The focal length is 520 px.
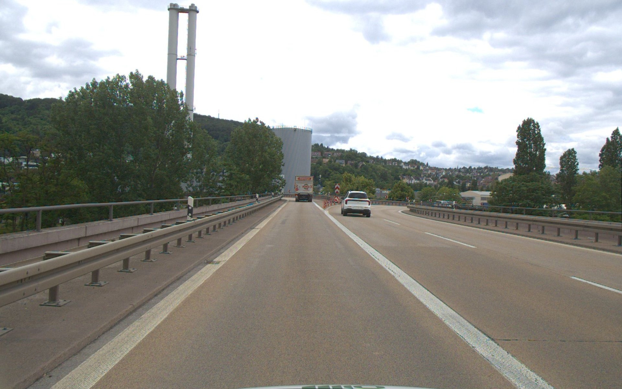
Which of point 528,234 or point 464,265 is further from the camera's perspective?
point 528,234

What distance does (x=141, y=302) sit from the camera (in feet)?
22.4

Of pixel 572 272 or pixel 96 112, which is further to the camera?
pixel 96 112

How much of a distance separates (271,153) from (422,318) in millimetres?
72616

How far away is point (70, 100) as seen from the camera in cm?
7730

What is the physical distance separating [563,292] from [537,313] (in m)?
1.86

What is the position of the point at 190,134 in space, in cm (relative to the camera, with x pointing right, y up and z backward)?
(-1872, 814, -7834)

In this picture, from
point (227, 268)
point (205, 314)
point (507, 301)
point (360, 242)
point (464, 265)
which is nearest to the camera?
point (205, 314)

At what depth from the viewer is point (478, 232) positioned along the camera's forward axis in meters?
23.4

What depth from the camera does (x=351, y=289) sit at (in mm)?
8602

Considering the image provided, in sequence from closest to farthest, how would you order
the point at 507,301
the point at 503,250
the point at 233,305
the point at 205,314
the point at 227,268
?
the point at 205,314 → the point at 233,305 → the point at 507,301 → the point at 227,268 → the point at 503,250

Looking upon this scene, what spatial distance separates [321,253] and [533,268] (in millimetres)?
5087

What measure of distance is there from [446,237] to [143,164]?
61206 millimetres

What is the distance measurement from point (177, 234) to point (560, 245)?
41.6 feet

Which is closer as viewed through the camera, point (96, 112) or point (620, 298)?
point (620, 298)

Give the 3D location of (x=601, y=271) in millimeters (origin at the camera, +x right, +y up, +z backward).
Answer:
(5978, -1606, -10946)

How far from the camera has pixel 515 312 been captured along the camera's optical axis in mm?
6981

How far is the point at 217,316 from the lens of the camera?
21.3 ft

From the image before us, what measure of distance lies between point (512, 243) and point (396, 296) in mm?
10912

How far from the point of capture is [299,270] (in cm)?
1053

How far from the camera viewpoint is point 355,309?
276 inches

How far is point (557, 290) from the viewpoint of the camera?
8670 millimetres

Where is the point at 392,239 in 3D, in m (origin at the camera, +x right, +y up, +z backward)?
(2.66, -1.60, -18.25)
